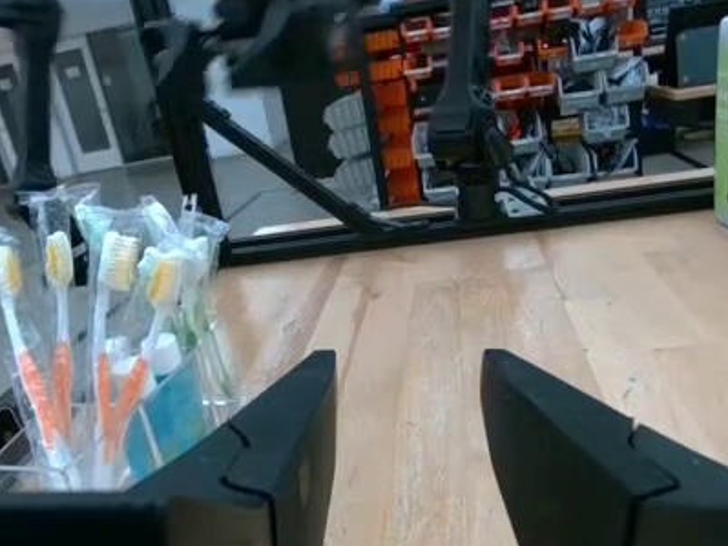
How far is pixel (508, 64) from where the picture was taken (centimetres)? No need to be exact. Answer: 214 centimetres.
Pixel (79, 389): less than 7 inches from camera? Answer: No.
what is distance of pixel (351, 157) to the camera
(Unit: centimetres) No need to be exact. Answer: 275 centimetres.
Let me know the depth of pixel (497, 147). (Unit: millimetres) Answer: 710 millimetres.
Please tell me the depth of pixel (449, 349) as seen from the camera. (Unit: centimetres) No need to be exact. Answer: 50 centimetres.
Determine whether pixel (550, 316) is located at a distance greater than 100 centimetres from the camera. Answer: No.
